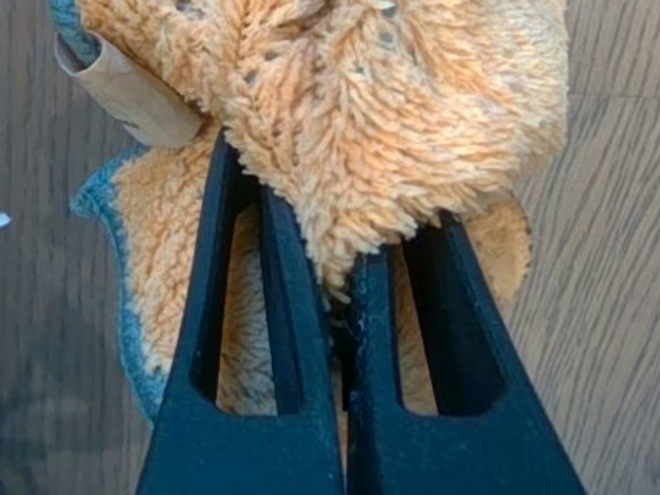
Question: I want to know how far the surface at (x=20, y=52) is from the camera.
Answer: It's 39.9 centimeters away.

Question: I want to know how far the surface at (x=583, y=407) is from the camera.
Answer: It's 51.8 centimeters away.

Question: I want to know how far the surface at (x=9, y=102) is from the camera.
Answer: It's 41.0 centimeters away.

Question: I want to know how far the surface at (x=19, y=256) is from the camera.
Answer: It's 44.7 centimeters away.

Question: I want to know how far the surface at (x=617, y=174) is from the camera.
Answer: It's 45.2 centimeters away.

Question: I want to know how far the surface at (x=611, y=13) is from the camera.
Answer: It's 41.1 centimeters away.

